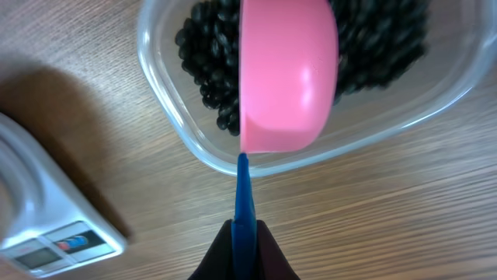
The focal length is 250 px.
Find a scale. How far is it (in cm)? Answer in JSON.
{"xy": [60, 237], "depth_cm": 27.6}
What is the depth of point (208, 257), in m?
0.065
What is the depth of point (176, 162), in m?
0.242
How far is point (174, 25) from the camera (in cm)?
13.6
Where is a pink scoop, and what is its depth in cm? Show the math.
Location: (289, 37)
Opposite edges: (240, 76), (336, 76)
Size in pixels = 336 - 240 = 96 px
Physical size ~ 3.8 cm
Distance = focal length * physical size / size in pixels = 250 * 3.8 / 96 = 9.9 cm
